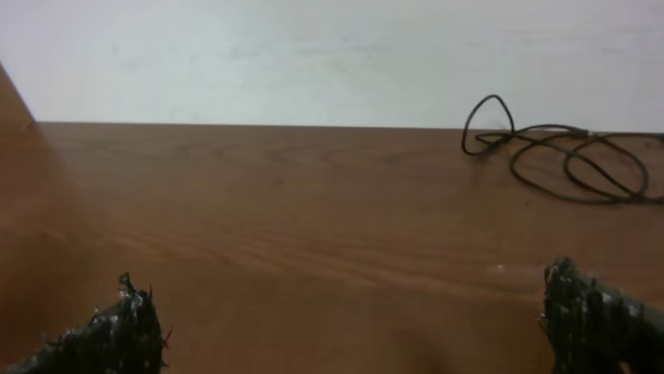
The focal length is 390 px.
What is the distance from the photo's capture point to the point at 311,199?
21.25 inches

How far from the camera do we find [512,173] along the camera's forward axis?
1.704 ft

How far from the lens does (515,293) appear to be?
36.8 centimetres

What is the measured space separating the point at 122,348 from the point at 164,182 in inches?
23.63

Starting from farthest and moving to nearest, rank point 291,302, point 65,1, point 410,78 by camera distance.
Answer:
point 65,1 > point 410,78 > point 291,302

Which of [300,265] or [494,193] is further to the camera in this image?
[494,193]

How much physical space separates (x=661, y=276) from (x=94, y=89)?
1018 mm

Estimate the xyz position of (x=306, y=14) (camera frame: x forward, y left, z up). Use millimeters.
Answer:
(613, 41, 276)

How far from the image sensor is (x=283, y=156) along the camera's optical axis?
2.120 feet

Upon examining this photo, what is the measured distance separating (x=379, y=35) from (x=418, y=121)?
15.6 centimetres

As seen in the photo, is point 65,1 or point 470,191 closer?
point 470,191

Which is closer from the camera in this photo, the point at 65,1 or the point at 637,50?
the point at 637,50

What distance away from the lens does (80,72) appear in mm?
841

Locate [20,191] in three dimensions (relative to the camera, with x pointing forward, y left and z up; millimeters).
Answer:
(680, 540, -7)

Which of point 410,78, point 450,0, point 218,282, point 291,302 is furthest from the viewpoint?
point 410,78

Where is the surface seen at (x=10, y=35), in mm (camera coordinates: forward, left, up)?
(849, 706, 333)

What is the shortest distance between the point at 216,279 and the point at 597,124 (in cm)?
57.1

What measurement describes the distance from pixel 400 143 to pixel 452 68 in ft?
0.45

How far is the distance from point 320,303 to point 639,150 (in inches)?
18.94

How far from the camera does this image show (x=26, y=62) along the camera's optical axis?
0.88 m

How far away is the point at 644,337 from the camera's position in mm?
66

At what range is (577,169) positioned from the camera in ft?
1.66

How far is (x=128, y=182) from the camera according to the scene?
0.65m
